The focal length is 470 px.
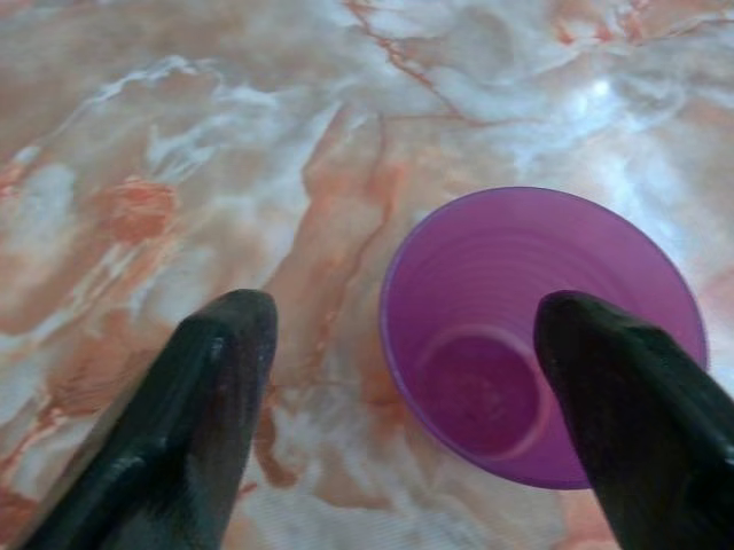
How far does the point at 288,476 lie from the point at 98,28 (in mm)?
321

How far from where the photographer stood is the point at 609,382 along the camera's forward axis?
7.5 cm

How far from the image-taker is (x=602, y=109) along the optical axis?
0.813 feet

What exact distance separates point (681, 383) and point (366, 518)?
0.133m

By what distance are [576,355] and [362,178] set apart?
0.168 meters

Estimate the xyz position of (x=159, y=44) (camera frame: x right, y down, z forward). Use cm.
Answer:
(-13.7, -15.2, 30.0)

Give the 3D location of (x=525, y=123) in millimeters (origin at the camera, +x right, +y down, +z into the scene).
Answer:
(83, -82, 246)

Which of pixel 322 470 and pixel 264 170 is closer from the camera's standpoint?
pixel 322 470

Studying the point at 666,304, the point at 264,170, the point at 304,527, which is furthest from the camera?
the point at 264,170

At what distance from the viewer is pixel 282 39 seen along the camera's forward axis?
0.292 m

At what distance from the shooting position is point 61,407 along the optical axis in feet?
0.635

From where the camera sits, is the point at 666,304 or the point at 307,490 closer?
the point at 666,304

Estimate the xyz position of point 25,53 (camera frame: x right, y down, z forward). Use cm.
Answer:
(-22.8, -14.9, 30.7)

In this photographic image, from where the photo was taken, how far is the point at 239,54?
289 mm

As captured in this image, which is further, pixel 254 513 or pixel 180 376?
pixel 254 513

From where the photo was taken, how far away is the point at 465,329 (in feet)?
0.631

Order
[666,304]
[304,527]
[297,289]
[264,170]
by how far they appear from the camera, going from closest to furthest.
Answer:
[666,304] < [304,527] < [297,289] < [264,170]

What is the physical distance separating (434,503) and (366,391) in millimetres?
48

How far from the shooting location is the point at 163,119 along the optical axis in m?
0.267

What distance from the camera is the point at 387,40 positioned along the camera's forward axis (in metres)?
0.284

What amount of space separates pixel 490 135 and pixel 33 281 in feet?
0.784

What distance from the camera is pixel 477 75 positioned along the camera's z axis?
26.6cm

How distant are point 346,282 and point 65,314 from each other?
0.131 m
